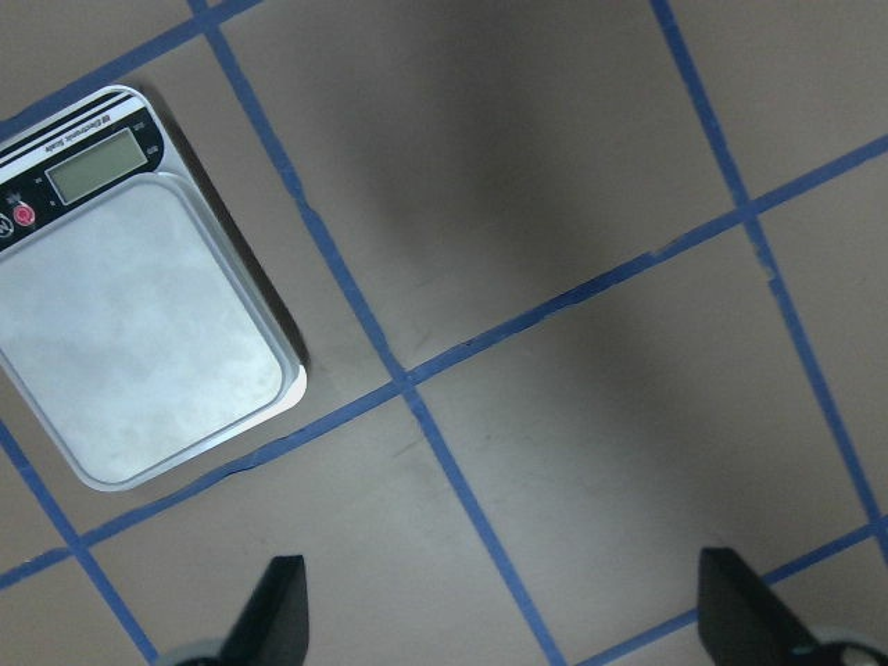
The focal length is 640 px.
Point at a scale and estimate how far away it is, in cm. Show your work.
Location: (140, 292)
Endpoints: (27, 127), (205, 449)
Apparent size = √((205 - 27)² + (449 - 127)²) = 368 px
Actual size ≈ 20.4 cm
Distance from the camera = focal length · actual size / apparent size = 640 · 20.4 / 368 = 35.5 cm
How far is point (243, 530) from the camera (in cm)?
42.1
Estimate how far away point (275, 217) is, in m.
0.387
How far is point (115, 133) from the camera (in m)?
0.354
